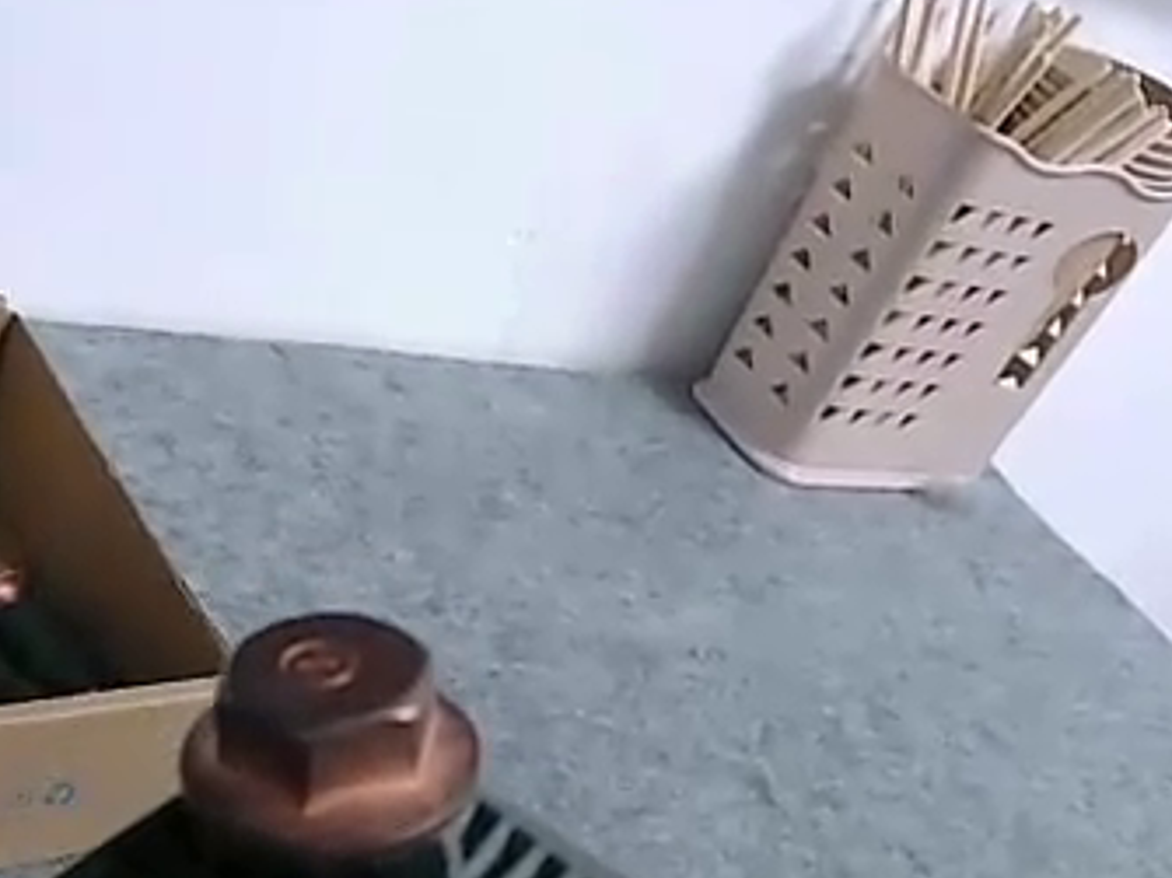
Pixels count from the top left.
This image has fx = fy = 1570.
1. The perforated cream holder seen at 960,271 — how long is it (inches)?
7.6 in
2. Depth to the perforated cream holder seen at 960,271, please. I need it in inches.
23.0 in
